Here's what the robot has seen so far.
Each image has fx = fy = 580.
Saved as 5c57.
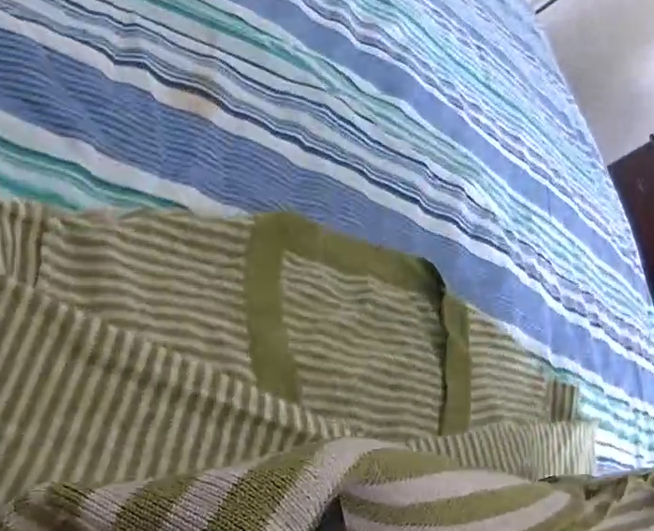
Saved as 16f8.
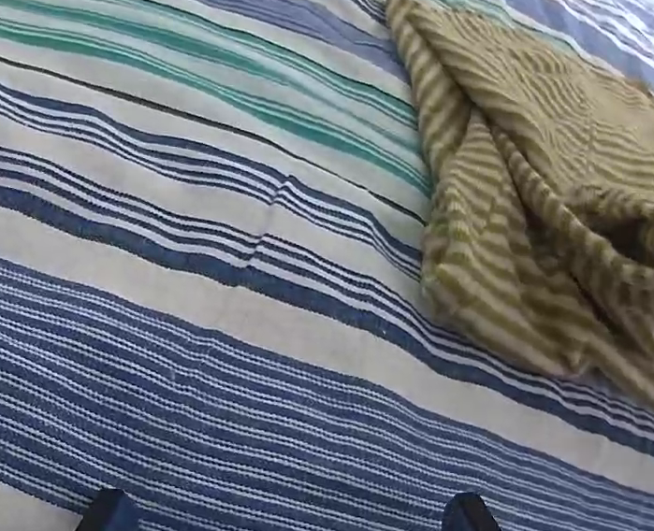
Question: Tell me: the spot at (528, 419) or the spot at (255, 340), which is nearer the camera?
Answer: I'd say the spot at (255, 340).

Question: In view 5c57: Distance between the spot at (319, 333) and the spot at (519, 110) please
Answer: Around 57.7 centimeters, point to point.

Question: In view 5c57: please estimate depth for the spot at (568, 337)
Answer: It's roughly 51.0 centimeters from the lens.

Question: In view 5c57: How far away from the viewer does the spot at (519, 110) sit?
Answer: Estimated at 73.9 centimeters.

